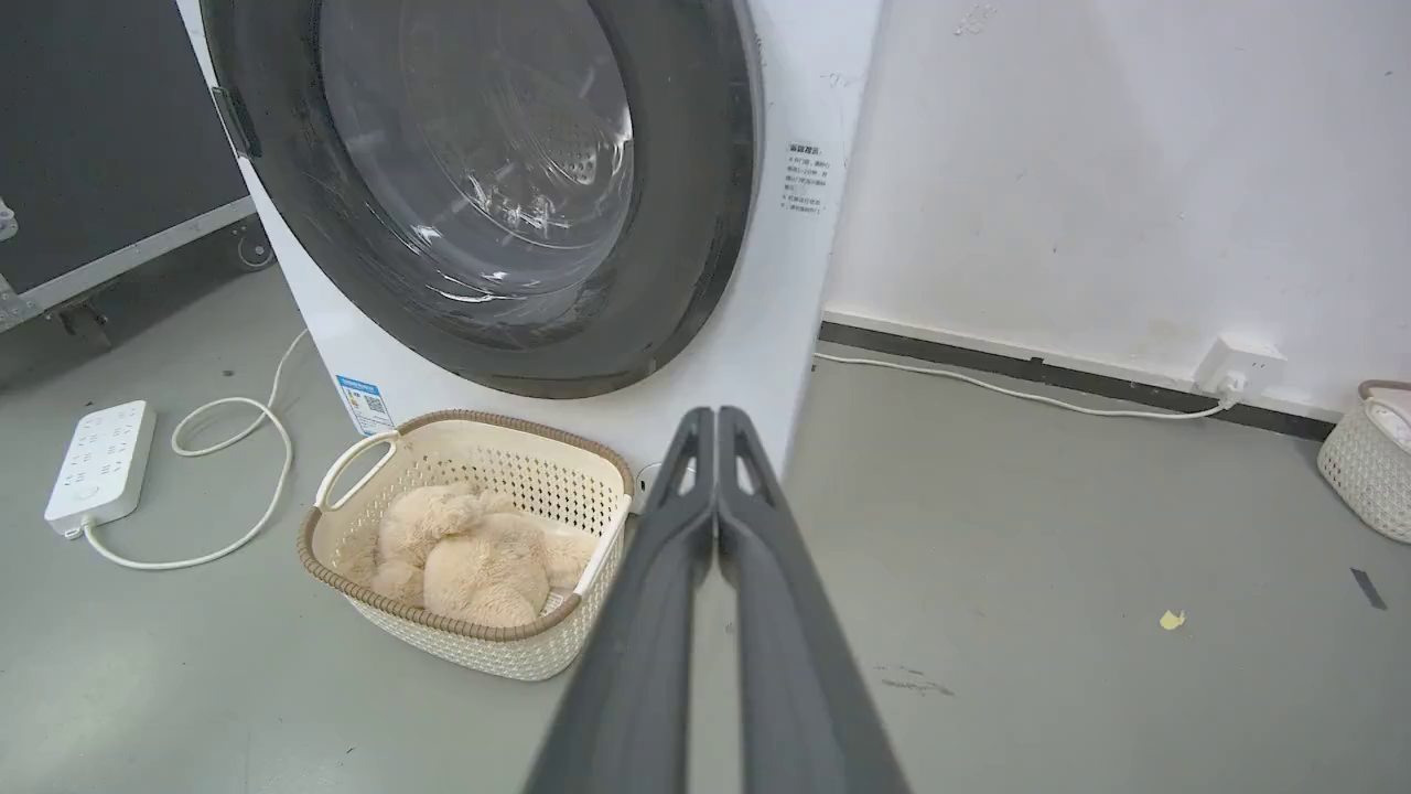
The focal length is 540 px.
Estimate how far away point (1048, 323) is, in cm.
91.2
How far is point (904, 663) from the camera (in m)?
0.59
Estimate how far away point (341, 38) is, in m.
0.45
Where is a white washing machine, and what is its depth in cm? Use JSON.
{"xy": [546, 169], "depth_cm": 48.2}
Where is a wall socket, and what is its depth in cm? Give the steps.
Pixel: (1241, 356)
Edges: (1203, 361), (1281, 379)
Size in pixels = √((1281 - 1203)² + (379 - 361)²) = 80 px
Actual size ≈ 12.1 cm
Depth = focal length × actual size / size in pixels = 540 × 12.1 / 80 = 81.7 cm
